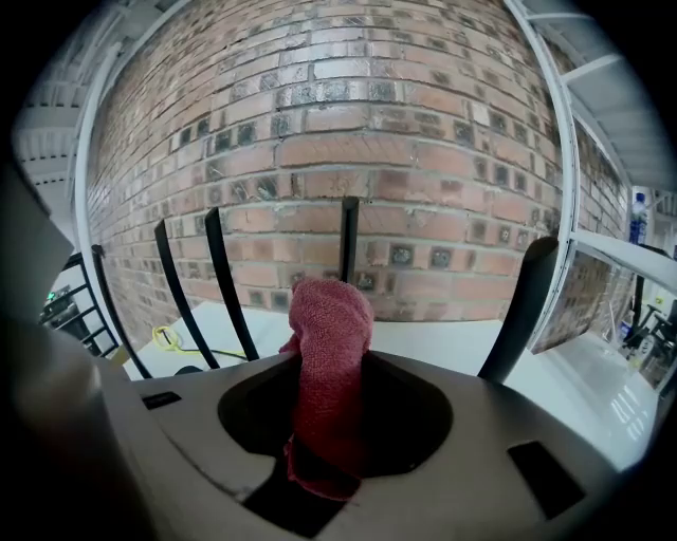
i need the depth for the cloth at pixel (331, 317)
3.4 inches
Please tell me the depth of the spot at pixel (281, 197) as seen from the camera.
11.0 inches
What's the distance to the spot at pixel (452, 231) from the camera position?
10.4 inches
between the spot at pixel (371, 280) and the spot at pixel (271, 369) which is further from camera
The spot at pixel (371, 280)
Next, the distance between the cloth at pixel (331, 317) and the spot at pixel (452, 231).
11.8 inches
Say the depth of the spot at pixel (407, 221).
10.6 inches
